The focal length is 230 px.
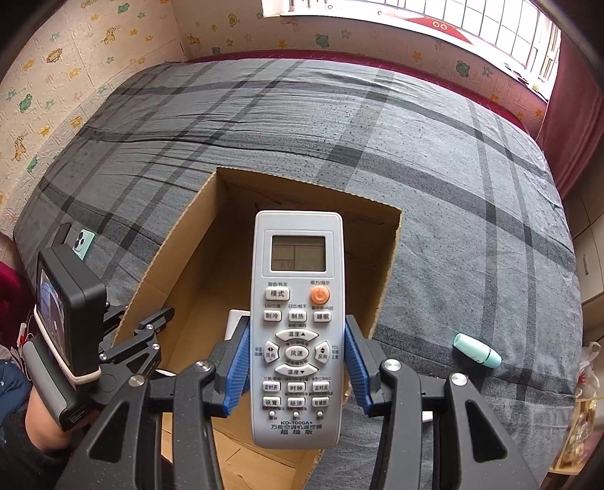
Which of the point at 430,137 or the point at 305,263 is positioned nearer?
the point at 305,263

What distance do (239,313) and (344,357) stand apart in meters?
0.18

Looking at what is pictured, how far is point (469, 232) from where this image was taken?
31.1 centimetres

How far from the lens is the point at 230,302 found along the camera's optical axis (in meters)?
0.29

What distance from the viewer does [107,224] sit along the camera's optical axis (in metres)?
0.37

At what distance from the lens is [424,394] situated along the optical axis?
0.216 ft

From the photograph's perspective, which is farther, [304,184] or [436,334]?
[436,334]

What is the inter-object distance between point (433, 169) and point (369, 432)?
0.45 metres

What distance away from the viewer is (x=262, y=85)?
55.4 cm

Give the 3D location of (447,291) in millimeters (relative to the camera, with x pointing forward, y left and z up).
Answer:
(275, -208, -41)

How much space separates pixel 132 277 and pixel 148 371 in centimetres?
23.4

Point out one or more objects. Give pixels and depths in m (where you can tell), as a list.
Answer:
- cardboard box (181,256): 0.235 m
- bed (453,227): 0.319 m
- mint-green small tube (478,350): 0.219 m
- charger (235,323)
- white air-conditioner remote (299,327): 0.108 m

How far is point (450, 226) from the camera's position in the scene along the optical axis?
1.047ft

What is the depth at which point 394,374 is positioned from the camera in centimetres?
7.2

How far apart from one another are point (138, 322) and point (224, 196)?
0.594ft

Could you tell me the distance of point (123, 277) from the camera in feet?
1.04

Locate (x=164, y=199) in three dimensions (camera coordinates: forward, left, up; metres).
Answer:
(0.387, 0.259, 0.122)

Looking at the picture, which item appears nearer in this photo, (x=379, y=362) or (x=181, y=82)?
(x=379, y=362)
